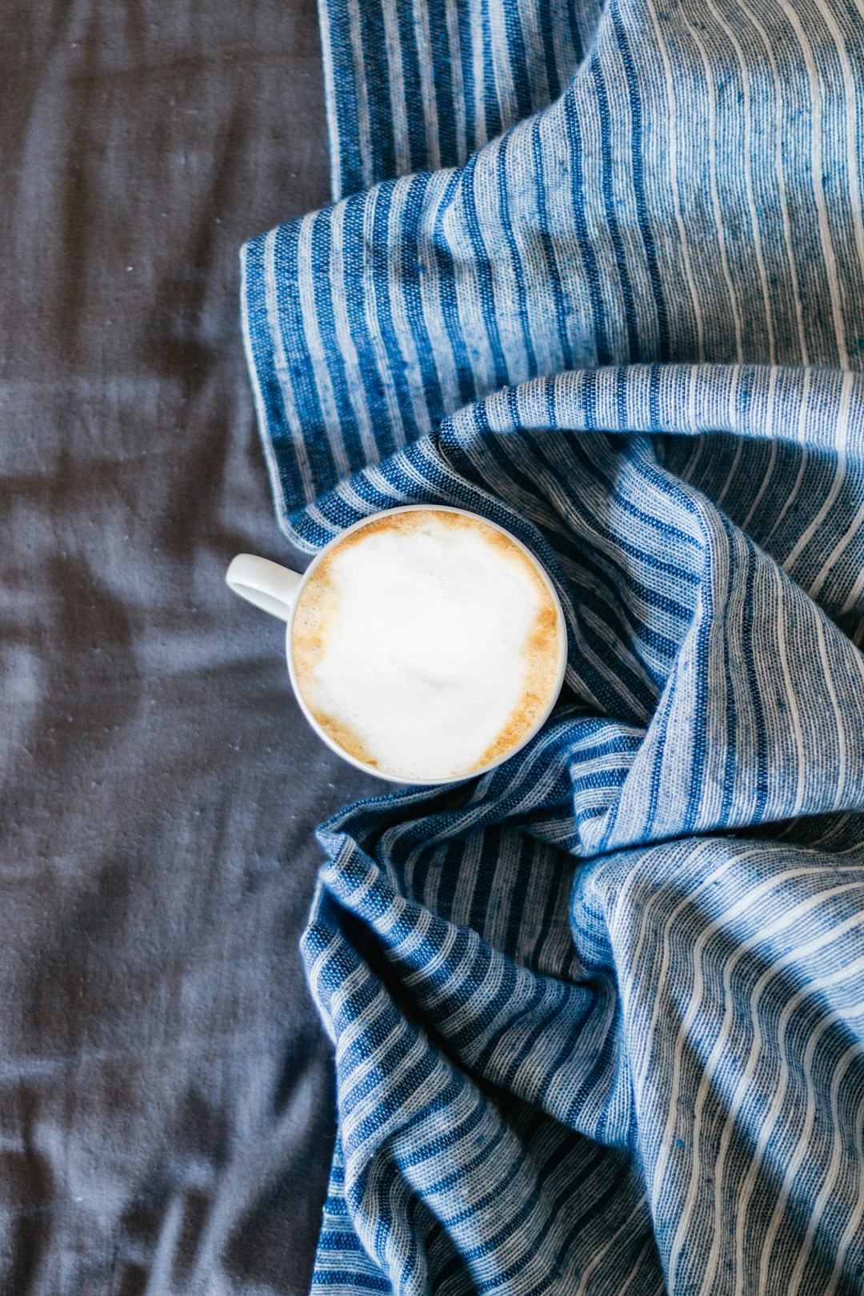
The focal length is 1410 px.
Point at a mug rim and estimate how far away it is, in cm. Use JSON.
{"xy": [370, 766], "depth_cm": 45.5}
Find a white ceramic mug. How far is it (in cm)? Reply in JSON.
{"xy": [288, 598], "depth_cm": 46.1}
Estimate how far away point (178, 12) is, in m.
0.523
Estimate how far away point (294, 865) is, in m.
0.494
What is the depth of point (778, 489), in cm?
48.1
